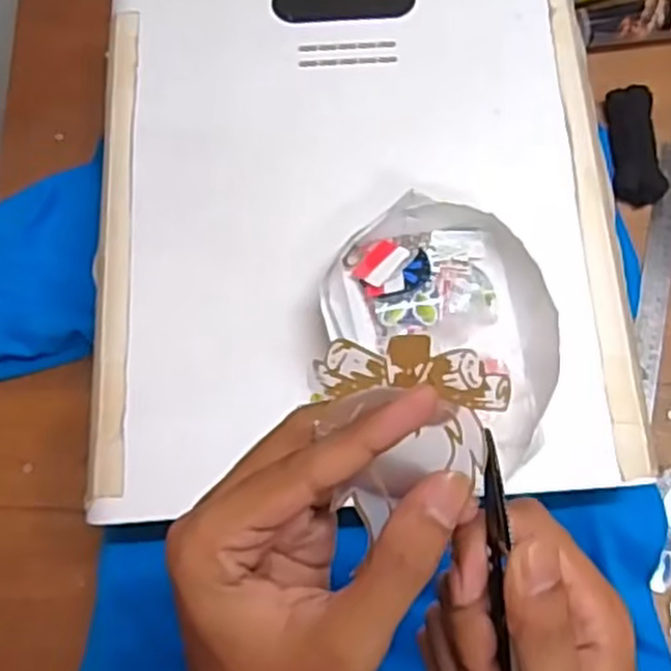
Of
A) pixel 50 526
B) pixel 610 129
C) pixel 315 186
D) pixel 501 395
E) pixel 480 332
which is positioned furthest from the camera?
pixel 610 129

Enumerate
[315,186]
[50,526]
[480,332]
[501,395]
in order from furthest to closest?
[50,526] > [315,186] > [480,332] > [501,395]

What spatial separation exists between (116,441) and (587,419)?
0.336 meters

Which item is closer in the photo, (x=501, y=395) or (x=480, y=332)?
(x=501, y=395)

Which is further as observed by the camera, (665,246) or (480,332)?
(665,246)

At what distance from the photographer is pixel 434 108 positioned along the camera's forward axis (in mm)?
639

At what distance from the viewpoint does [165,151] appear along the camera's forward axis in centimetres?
64.1

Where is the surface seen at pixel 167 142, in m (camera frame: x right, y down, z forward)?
(-0.136, -0.157, 0.643)

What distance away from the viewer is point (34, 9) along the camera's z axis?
91.1cm

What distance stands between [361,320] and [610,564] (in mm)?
282

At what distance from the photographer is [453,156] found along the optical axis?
2.062ft

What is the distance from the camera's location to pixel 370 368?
26.2 cm

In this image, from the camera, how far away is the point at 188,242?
2.051 feet

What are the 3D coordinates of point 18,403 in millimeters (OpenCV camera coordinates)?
(-290, 61, 752)

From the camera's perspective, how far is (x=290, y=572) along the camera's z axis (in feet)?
0.981

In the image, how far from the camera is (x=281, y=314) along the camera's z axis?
60.9 cm

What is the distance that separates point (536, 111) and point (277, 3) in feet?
0.798

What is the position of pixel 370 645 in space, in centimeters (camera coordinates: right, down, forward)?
(1.1, 9.6, 25.4)

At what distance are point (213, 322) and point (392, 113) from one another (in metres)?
0.224

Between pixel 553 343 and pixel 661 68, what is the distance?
46.7 centimetres

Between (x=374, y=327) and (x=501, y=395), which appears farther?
(x=374, y=327)

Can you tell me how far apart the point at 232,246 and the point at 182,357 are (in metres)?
0.096

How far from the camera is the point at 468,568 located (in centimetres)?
27.9
